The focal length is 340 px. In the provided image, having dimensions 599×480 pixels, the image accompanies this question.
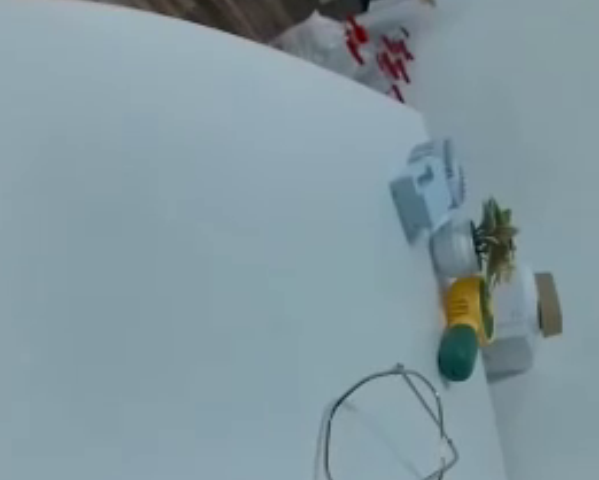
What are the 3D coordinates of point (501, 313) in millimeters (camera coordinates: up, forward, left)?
(-141, 624, -413)

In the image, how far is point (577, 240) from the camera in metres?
0.875

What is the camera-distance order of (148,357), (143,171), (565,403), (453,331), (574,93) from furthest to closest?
(574,93), (565,403), (453,331), (143,171), (148,357)

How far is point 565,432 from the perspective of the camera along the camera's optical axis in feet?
1.979

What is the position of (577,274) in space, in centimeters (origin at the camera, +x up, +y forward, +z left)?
(-6.4, 81.6, -81.1)

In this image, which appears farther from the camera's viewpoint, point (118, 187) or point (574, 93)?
point (574, 93)

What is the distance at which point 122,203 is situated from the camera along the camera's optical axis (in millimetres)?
141

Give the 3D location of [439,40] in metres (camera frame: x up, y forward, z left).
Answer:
(1.338, 2.080, -0.806)

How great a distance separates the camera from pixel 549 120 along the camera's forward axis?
1.213 meters

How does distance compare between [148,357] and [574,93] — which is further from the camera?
[574,93]

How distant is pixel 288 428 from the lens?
15.6cm

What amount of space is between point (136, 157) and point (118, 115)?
1.9 cm

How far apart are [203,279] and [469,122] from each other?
1632 millimetres

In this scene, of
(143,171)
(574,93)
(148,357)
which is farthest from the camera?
(574,93)

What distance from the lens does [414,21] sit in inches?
91.82

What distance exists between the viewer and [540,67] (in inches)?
56.44

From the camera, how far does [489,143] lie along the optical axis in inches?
52.17

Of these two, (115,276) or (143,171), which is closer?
(115,276)

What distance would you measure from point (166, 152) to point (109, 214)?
4.1 centimetres

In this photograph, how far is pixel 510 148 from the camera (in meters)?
1.248

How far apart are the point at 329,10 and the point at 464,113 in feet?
4.470

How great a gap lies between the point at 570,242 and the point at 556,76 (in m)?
0.977

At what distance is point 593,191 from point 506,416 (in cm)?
83.5
